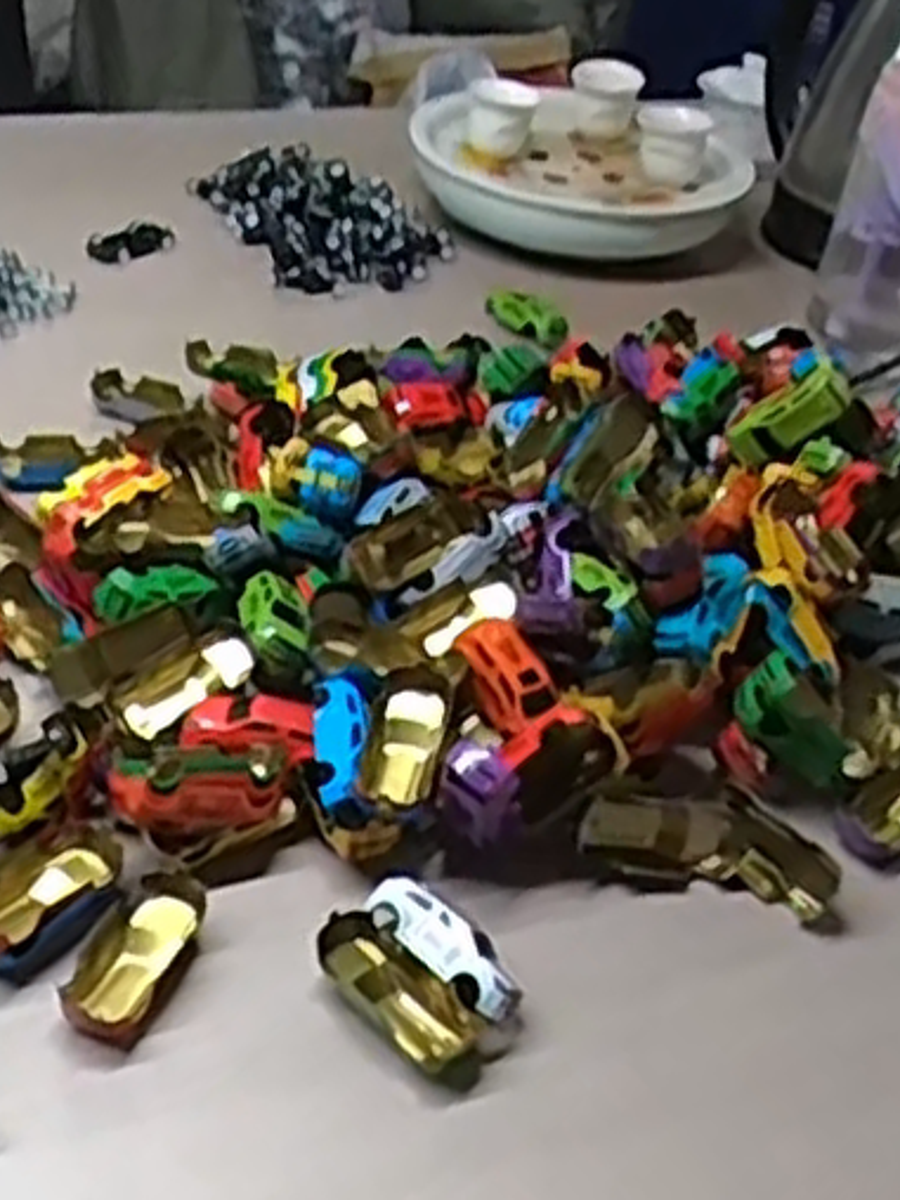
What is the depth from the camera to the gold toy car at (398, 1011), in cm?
50.0
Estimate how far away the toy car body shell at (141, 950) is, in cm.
50.4
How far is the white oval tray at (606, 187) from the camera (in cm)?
104.5
